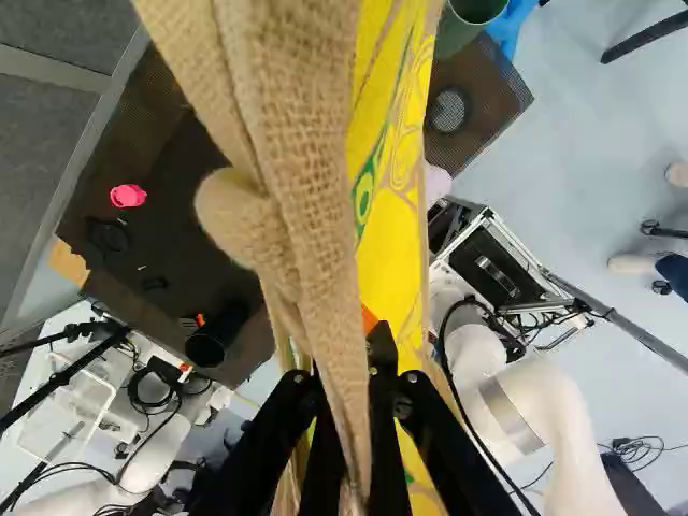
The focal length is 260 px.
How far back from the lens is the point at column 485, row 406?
42.1 cm
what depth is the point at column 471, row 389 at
46.9 cm
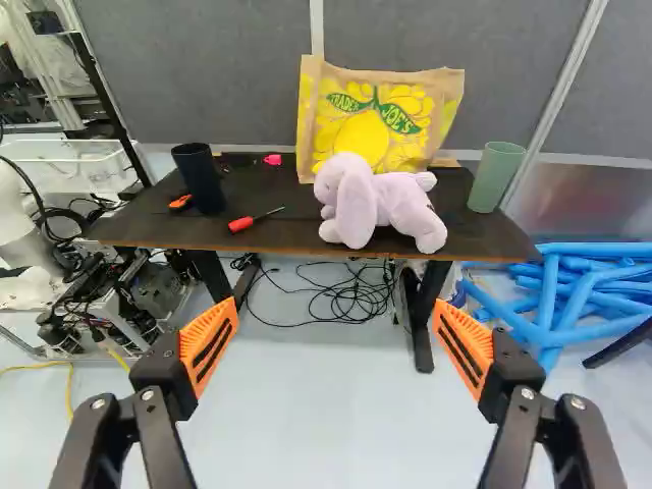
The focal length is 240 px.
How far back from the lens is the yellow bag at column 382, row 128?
76.1 cm
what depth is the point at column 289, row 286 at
128.8 cm
